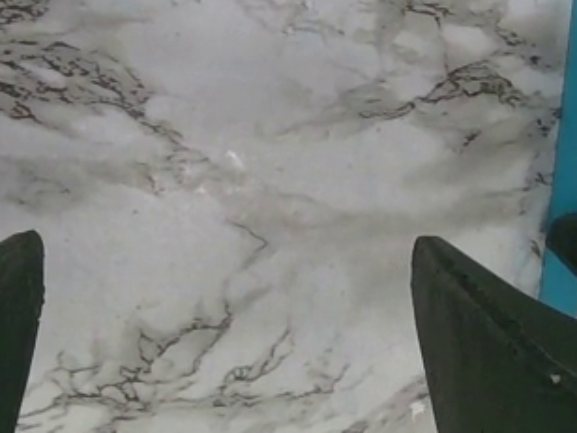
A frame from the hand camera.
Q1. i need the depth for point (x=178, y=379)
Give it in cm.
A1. 24.1 centimetres

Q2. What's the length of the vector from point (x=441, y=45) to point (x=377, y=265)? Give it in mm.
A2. 78 millimetres

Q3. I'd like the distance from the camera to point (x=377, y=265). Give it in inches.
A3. 10.3 inches

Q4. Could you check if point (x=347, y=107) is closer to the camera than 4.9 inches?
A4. no

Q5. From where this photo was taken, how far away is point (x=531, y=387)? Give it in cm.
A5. 8.8 centimetres

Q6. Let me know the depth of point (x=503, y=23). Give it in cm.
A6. 24.8 centimetres

